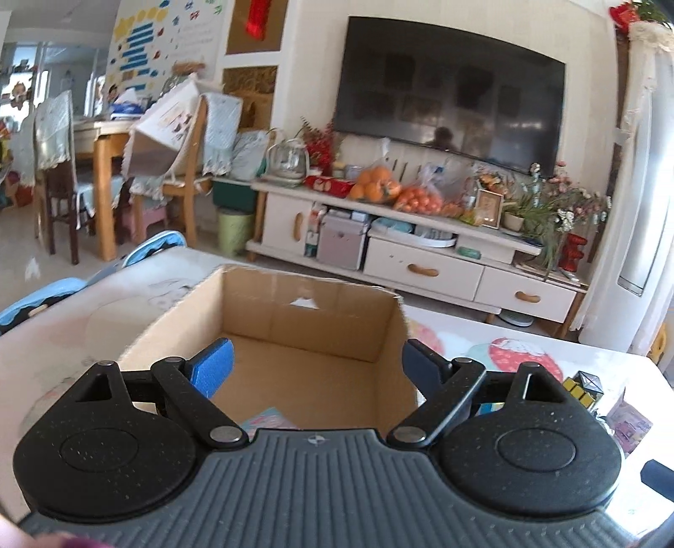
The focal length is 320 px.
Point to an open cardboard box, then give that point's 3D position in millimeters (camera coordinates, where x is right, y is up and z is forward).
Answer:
[311,307], at (-3, -28, 344)

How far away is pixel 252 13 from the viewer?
128.1 centimetres

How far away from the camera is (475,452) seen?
0.173 feet

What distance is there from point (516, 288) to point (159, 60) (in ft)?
8.202

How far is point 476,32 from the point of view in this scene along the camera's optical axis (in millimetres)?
1004

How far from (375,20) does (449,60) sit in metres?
0.406

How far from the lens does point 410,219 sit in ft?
3.956

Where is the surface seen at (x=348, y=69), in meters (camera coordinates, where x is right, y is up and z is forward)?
(0.163, 1.015, 1.269)

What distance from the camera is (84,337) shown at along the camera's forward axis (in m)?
0.323

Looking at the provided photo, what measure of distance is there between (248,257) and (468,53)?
4.926 ft

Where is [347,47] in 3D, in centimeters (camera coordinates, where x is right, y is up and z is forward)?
(16.0, 112.7, 122.4)

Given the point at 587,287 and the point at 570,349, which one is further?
the point at 587,287

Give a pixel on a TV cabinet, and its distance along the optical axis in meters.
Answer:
(420, 261), 1.268 meters

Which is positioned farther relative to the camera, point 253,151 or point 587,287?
point 253,151

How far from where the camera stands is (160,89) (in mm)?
1667

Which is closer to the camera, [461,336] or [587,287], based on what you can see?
[461,336]

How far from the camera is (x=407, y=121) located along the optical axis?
4.214ft

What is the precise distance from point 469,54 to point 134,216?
189.1 cm

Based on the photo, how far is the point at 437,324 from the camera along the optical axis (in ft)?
1.493
